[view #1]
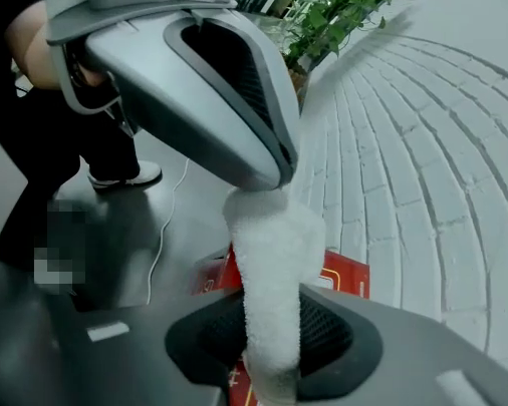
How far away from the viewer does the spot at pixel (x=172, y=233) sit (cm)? 60.2
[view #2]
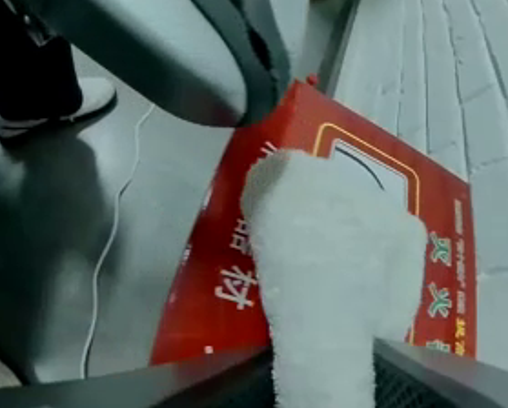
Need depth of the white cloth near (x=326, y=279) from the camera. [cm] 8.5
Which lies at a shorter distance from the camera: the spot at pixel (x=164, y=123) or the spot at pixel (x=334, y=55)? spot at pixel (x=164, y=123)
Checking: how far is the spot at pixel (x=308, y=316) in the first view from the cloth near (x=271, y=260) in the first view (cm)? 4.1
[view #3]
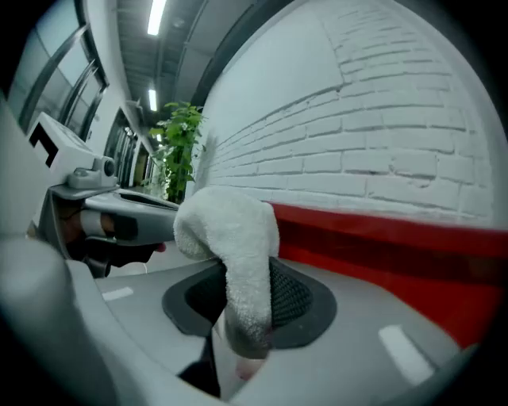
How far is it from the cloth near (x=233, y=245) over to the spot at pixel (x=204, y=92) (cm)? 385.5
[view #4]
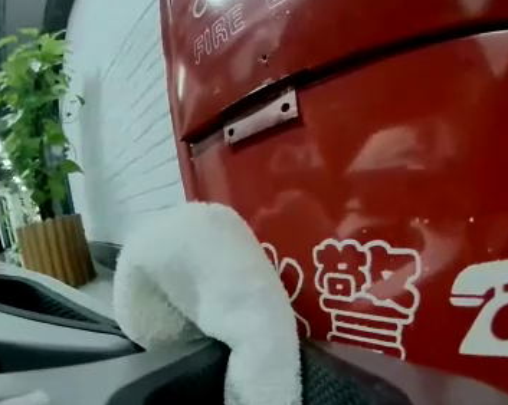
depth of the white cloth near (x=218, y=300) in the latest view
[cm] 7.9
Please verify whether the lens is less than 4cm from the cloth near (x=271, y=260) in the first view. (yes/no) no
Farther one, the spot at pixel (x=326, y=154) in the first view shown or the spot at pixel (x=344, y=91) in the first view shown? spot at pixel (x=344, y=91) in the first view shown
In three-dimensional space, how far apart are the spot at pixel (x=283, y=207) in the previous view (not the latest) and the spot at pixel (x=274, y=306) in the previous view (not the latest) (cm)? 9.6
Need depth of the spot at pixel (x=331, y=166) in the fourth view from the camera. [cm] 8.4
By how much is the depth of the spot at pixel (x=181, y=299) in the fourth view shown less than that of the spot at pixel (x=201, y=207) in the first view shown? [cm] 60.9
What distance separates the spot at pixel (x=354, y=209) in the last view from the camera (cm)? 7.9
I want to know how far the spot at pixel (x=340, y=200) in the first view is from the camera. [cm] 35.4
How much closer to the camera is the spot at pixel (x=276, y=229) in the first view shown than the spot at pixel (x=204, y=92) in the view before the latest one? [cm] 227.1
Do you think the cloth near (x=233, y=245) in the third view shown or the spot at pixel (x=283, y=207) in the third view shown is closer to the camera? cloth near (x=233, y=245) in the third view shown
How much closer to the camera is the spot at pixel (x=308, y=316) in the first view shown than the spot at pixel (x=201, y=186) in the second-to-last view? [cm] 132.3
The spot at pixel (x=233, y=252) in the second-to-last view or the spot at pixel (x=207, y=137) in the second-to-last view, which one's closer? spot at pixel (x=233, y=252) in the second-to-last view
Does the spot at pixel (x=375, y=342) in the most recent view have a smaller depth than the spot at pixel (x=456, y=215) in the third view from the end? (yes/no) yes
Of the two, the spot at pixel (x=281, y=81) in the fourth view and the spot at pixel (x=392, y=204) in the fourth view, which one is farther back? spot at pixel (x=281, y=81) in the fourth view
